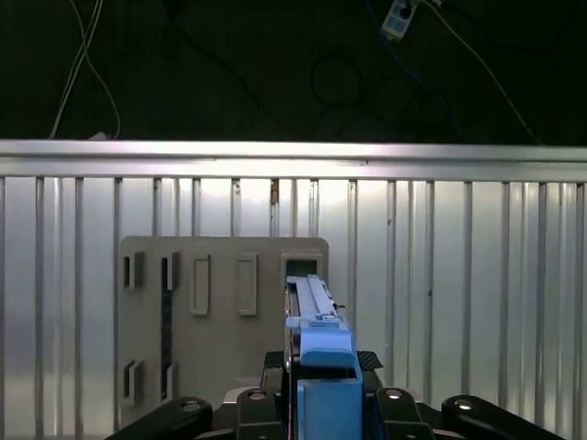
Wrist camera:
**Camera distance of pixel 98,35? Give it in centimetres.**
122.9

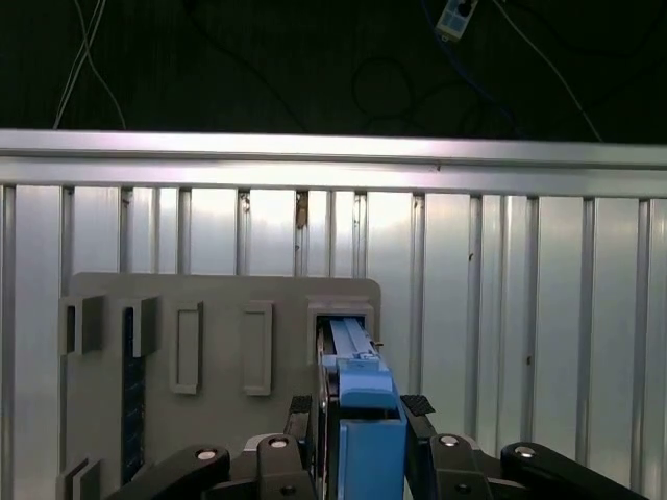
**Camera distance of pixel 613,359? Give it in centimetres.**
28.7

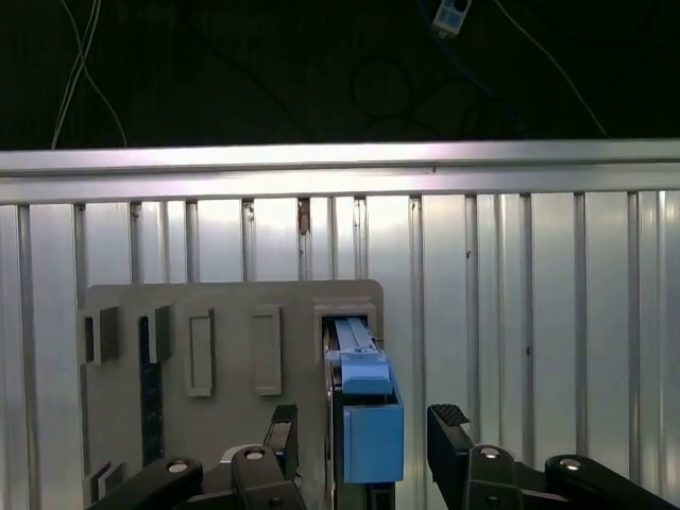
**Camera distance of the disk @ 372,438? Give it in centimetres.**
14.3

